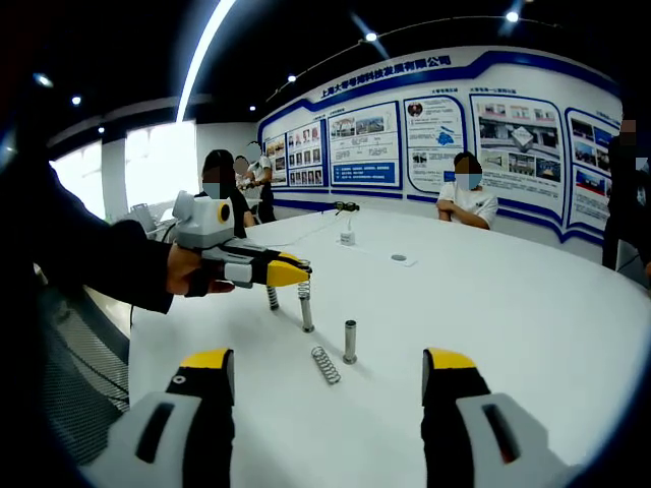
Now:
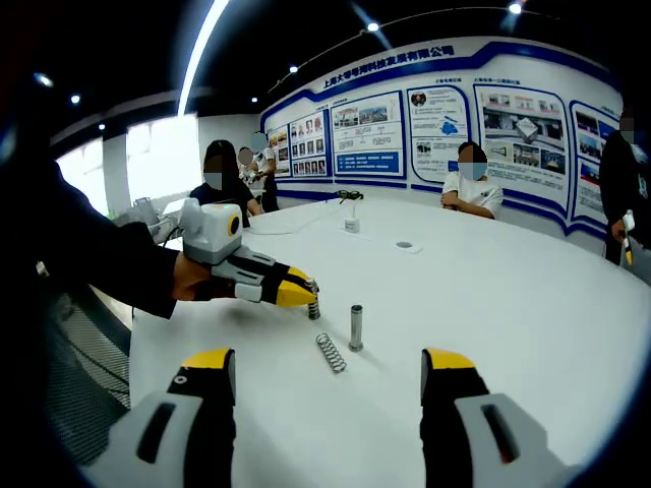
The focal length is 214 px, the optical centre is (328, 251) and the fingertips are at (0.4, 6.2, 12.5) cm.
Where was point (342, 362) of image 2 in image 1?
[337, 375]
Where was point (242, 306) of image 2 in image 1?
[238, 317]
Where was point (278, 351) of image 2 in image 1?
[274, 362]
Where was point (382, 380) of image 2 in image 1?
[377, 391]
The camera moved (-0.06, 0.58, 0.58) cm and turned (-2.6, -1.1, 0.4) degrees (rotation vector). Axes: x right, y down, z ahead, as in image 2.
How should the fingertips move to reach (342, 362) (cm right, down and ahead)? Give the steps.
Same point in image 1: (337, 375)
Lens distortion: too large to triangulate
Depth by eye ≈ 19.3 cm
Right of the camera ≈ 1.4 cm
Down from the camera ≈ 11.1 cm
From the fingertips = (right, down, depth) - fingertips = (1.4, 11.1, 19.3) - (0.4, 6.2, 12.5) = (1.0, 4.9, 6.8) cm
Would the fingertips close on that exact spot? no
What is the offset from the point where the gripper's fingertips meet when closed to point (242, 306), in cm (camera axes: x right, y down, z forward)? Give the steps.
Same point in image 1: (238, 317)
Lens distortion: small
Without the rotation = (238, 317) rotated by (2.6, 1.1, -0.4) degrees = (244, 307)
Parallax in x = 244 - 242 = 2 px, too small to triangulate
Depth by eye ≈ 30.6 cm
Right of the camera ≈ -13.4 cm
Down from the camera ≈ 8.5 cm
From the fingertips = (right, down, depth) - fingertips = (-13.4, 8.5, 30.6) - (0.4, 6.2, 12.5) = (-13.8, 2.3, 18.1) cm
Would the fingertips close on that exact spot? no
